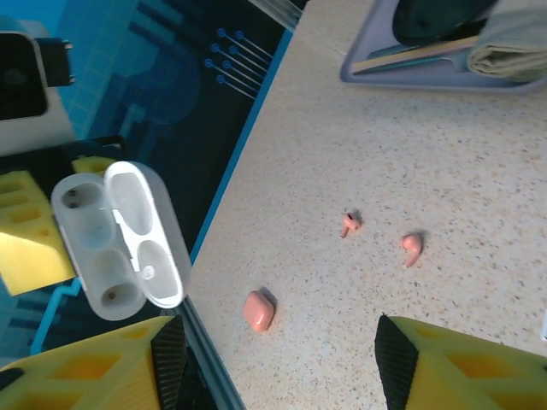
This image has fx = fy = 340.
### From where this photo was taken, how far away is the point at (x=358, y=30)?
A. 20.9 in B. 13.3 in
A

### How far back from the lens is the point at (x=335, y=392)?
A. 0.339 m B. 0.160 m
A

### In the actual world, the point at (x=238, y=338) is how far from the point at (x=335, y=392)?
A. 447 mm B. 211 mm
B

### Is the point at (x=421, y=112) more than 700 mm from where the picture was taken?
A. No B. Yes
A

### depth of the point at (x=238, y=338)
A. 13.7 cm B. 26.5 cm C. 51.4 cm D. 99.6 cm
C

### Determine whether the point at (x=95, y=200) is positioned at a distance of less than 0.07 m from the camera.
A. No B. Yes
A

